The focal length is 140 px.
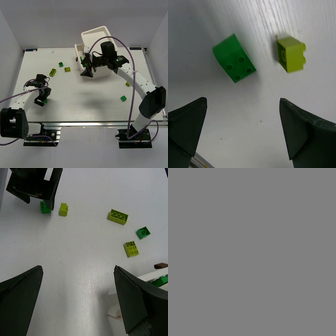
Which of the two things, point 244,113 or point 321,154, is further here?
point 244,113

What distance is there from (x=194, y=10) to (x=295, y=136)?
0.495ft

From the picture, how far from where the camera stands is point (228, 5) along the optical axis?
0.466 feet

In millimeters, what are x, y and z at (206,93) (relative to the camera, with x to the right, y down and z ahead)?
(-64, 13, 193)

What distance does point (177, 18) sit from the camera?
14.1 centimetres

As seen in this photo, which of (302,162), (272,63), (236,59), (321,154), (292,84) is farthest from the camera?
(292,84)

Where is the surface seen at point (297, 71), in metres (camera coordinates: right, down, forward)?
(0.065, -0.018, 0.197)

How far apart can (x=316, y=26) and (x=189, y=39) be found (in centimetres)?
15.0

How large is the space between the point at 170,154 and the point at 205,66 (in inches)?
4.46

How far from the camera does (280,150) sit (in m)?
0.295

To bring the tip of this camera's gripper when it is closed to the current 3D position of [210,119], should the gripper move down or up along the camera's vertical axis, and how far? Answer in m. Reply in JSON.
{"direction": "down", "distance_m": 0.039}

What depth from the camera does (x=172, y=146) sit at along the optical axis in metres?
0.081

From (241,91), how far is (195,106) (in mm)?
89

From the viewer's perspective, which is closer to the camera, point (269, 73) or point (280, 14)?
point (280, 14)

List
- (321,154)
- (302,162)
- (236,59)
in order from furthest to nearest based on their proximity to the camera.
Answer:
(236,59) > (302,162) > (321,154)

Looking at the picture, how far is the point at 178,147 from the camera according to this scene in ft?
0.289

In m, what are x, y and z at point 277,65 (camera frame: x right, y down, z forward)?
(0.034, -0.026, 0.187)

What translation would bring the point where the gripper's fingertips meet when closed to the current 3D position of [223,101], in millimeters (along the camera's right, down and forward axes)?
(-32, 8, 56)

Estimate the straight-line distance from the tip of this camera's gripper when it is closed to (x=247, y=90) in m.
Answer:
0.053

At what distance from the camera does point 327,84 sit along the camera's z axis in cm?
21.8

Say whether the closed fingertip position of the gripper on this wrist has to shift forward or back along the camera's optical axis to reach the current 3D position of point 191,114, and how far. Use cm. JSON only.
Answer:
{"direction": "back", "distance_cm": 4.1}

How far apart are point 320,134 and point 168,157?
0.084 metres

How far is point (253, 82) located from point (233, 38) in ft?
0.226

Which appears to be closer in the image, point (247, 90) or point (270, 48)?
point (270, 48)

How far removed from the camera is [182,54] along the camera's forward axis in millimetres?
160

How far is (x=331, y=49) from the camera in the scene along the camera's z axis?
187mm

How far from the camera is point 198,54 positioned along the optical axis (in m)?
0.163
